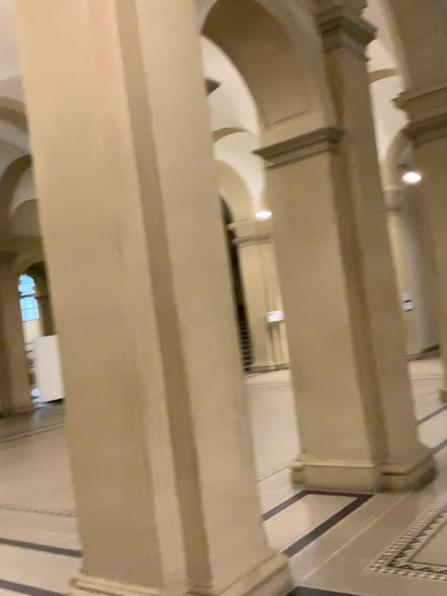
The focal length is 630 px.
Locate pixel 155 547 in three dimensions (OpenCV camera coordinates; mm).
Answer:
(-365, 1338, 3367)

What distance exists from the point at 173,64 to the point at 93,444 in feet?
7.32

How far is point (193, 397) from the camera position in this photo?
3.44m

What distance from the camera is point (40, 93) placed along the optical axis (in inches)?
147

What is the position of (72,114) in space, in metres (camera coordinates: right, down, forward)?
(-0.84, -1.03, 3.56)

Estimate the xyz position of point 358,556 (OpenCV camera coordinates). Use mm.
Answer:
(862, 1649, 3966)

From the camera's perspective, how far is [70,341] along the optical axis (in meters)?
3.63

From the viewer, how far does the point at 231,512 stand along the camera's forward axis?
3.54 m

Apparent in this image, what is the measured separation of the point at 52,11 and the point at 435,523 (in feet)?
13.5

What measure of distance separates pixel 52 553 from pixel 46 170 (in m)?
2.89

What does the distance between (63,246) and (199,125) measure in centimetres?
106

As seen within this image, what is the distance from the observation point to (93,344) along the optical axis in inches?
139

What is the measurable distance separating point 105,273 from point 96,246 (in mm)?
155

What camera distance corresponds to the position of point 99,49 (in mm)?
3447

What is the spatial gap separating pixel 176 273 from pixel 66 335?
0.74 m

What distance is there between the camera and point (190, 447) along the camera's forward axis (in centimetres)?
342

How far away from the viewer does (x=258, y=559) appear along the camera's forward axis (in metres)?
3.60

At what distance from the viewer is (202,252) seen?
358cm
